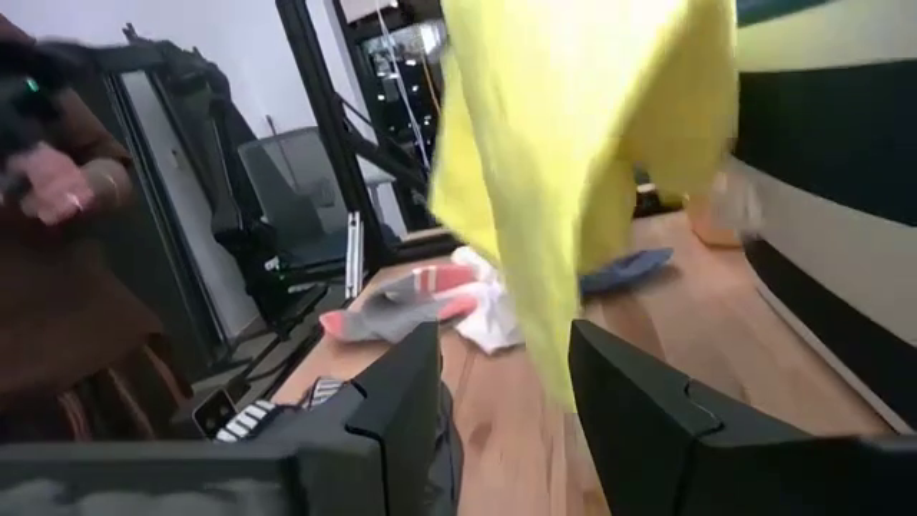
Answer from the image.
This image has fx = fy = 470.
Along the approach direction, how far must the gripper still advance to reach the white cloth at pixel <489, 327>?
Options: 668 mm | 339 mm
339 mm
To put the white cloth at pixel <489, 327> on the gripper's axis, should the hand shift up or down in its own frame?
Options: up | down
down
